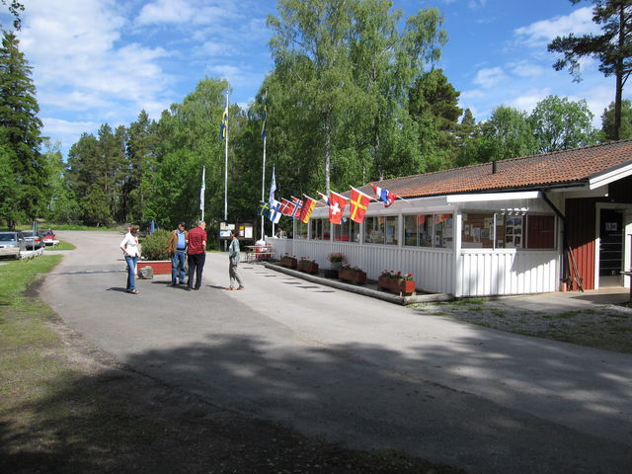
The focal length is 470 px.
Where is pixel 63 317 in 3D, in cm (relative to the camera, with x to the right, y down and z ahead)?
(-486, 155, 898)

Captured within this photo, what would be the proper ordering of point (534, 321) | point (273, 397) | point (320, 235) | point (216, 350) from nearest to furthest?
point (273, 397) < point (216, 350) < point (534, 321) < point (320, 235)

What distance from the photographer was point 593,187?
11.2 meters

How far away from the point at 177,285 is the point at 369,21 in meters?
25.1

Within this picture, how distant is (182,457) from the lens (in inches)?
134

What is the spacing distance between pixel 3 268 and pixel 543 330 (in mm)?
20040

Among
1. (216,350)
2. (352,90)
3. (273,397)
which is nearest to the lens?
(273,397)

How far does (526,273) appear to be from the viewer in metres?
12.7

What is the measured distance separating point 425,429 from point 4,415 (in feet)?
12.2

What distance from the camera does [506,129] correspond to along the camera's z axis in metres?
48.2

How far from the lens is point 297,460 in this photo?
3377 mm

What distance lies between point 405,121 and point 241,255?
1465cm

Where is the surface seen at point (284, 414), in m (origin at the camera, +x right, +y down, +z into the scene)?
(-0.29, 1.63, 4.30)

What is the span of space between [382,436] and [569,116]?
55.8 meters

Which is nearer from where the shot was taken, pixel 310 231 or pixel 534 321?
pixel 534 321

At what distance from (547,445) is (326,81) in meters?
28.2

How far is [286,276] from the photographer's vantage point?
18.2 metres

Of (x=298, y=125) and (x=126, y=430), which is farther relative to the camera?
(x=298, y=125)

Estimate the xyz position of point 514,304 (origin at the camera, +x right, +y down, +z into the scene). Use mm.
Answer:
(4828, 1641, 11320)

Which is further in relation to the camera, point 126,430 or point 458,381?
point 458,381

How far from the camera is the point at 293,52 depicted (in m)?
31.2

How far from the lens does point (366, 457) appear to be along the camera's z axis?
345 cm

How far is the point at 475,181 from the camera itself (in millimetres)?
15492
